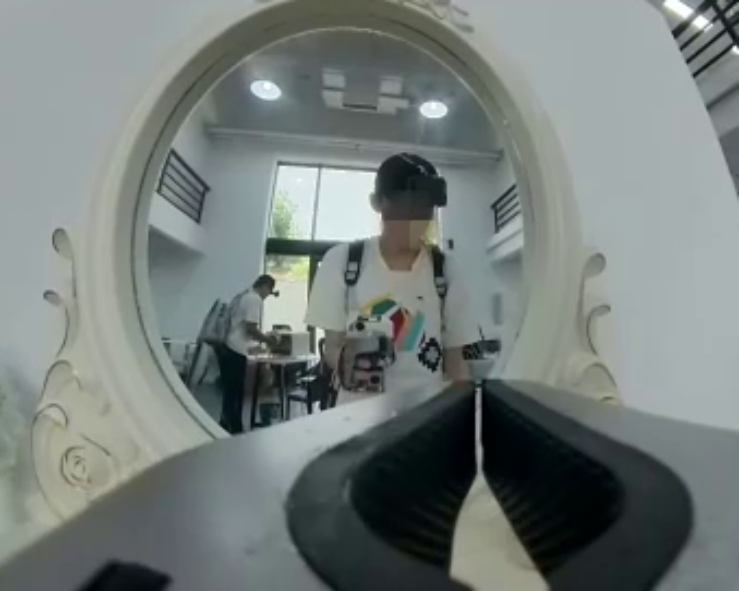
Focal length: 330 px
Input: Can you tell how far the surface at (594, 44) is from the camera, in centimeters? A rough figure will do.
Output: 43 centimeters.
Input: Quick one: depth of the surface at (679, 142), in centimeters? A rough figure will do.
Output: 43 centimeters.
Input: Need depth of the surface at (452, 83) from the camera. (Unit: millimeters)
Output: 379 millimeters.
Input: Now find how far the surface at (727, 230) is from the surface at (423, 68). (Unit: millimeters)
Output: 719 millimeters.
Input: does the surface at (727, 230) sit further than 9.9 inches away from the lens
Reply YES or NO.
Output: YES.
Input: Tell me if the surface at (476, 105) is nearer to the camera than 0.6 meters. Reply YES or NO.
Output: YES.
